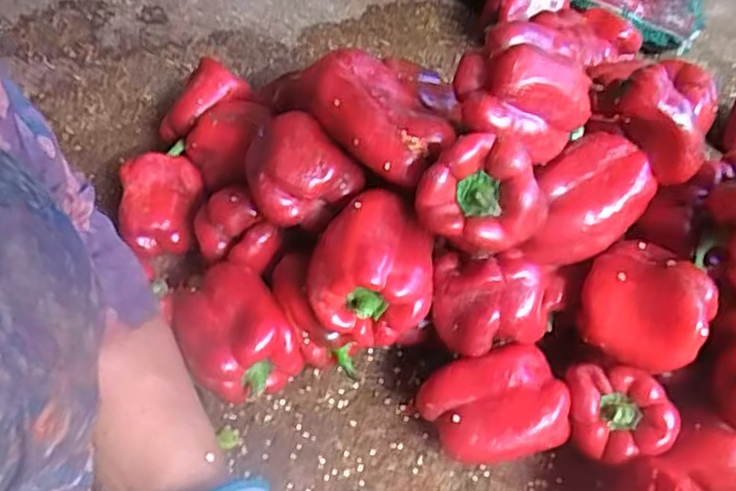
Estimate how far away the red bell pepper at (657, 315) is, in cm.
44.4
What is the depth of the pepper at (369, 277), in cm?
45.8
